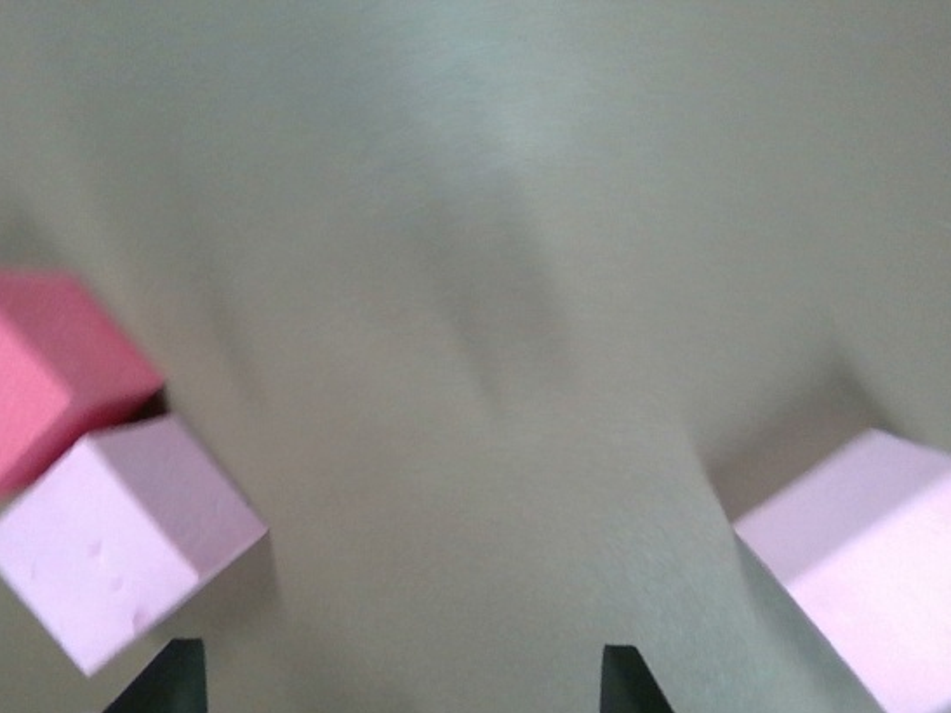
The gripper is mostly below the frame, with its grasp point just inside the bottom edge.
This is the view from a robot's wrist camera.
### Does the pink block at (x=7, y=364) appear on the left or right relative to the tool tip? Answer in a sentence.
For alignment with the pink block at (x=7, y=364), the direction of travel is left.

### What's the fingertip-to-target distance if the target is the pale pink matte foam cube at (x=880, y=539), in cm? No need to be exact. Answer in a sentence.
The gap between the jaw tips and the pale pink matte foam cube at (x=880, y=539) is about 14 centimetres.

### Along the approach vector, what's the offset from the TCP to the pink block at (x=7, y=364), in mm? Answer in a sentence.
The forward distance from the fingertips along the tool axis to the pink block at (x=7, y=364) is 67 millimetres.

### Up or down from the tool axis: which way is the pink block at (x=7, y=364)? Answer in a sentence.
To aim directly at the pink block at (x=7, y=364), the end effector must shift, in its own frame, up.

